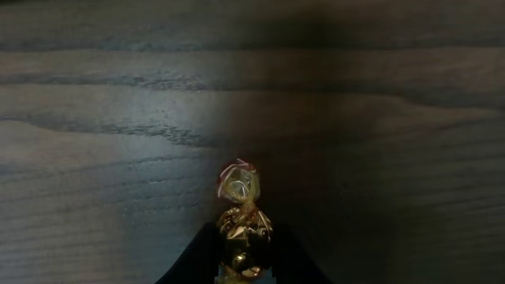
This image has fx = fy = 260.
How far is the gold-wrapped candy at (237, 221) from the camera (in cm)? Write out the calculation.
Actual size: about 1.9 cm
Opposite edges: (218, 221), (270, 221)
Size in pixels = 270 - 218 = 52 px
Distance = focal length * actual size / size in pixels = 260 * 1.9 / 52 = 9.5 cm
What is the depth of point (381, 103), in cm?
9.4
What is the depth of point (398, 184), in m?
0.098
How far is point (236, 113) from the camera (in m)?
0.095
